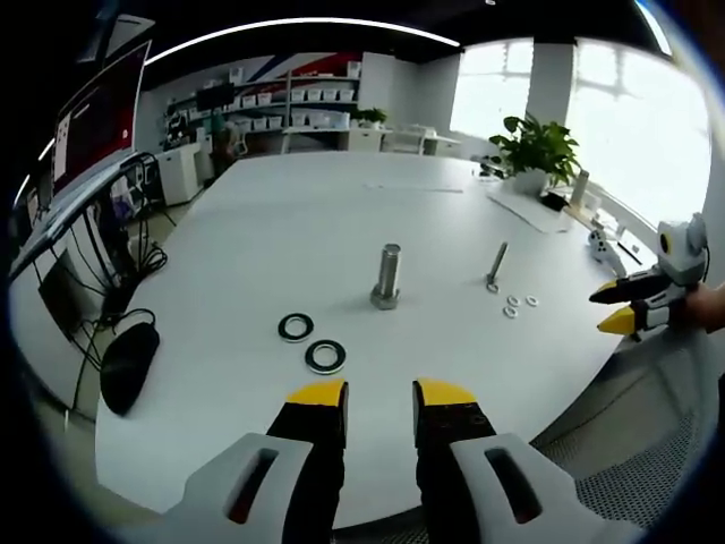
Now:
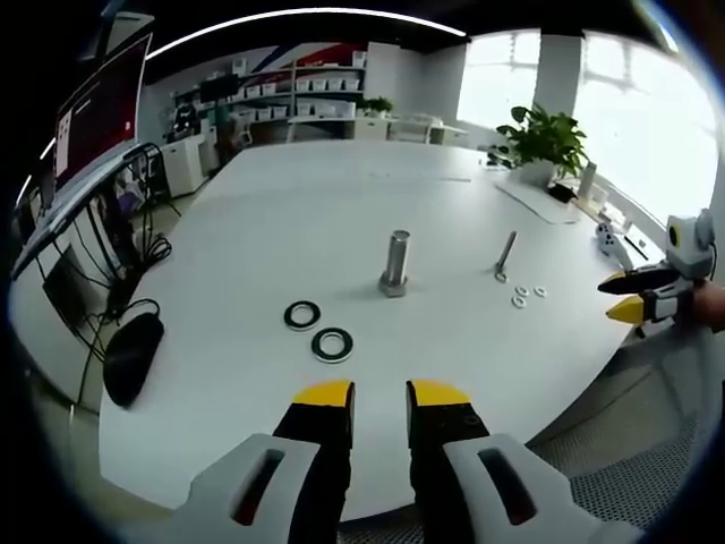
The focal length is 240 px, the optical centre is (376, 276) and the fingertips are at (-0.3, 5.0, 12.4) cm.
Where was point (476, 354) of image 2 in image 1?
[468, 363]
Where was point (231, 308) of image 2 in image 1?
[226, 320]
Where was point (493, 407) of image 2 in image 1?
[494, 411]
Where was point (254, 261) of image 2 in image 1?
[248, 273]
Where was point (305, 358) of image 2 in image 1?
[298, 369]
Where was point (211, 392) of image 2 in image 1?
[206, 401]
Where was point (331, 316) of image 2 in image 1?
[324, 329]
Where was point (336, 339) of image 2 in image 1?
[329, 351]
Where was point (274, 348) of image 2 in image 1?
[267, 359]
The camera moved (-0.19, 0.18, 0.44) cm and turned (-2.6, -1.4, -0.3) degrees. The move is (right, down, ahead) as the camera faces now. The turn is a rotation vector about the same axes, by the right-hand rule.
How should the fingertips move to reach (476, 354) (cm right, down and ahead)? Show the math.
Match in image 1: (468, 363)
Lens distortion: small
Without the rotation = (468, 363) rotated by (2.6, 1.4, 0.3) degrees = (473, 352)
Parallax in x = 473 - 476 = -3 px, too small to triangulate
Depth: about 20.4 cm
Right of the camera: about 9.3 cm
Down from the camera: about 7.3 cm
Offset = (right, down, depth) - fingertips = (9.3, 7.3, 20.4) - (-0.3, 5.0, 12.4) = (9.6, 2.3, 8.0) cm
If I closed now, would that point be between the fingertips? no
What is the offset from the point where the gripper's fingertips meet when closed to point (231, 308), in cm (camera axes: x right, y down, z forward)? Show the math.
Match in image 1: (226, 320)
Lens distortion: too large to triangulate
Depth: about 21.9 cm
Right of the camera: about -15.4 cm
Down from the camera: about 3.4 cm
Offset = (right, down, depth) - fingertips = (-15.4, 3.4, 21.9) - (-0.3, 5.0, 12.4) = (-15.1, -1.6, 9.5) cm
If I closed now, would that point be between the fingertips? no
